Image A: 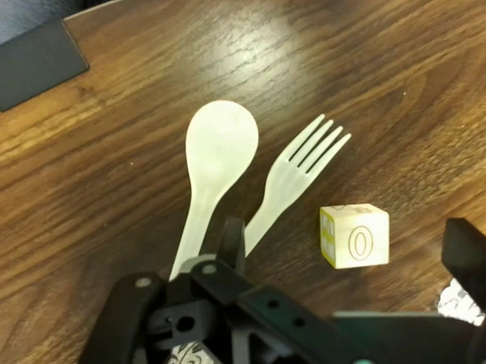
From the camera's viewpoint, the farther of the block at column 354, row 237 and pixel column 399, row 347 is the block at column 354, row 237.
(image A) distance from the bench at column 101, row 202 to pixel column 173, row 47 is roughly 9.2 cm
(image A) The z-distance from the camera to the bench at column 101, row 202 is 21.1 cm.
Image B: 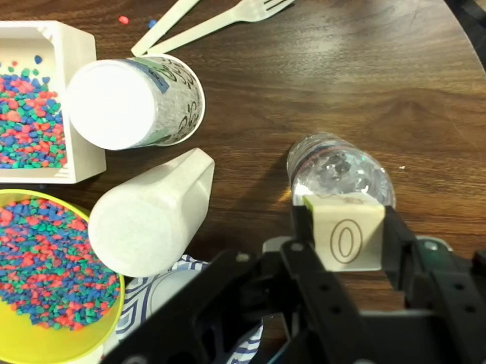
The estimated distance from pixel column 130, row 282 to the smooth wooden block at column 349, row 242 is 28.5 cm.
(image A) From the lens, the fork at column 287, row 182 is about 21.1 cm away.
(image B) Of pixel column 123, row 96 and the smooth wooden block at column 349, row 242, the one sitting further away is pixel column 123, row 96.
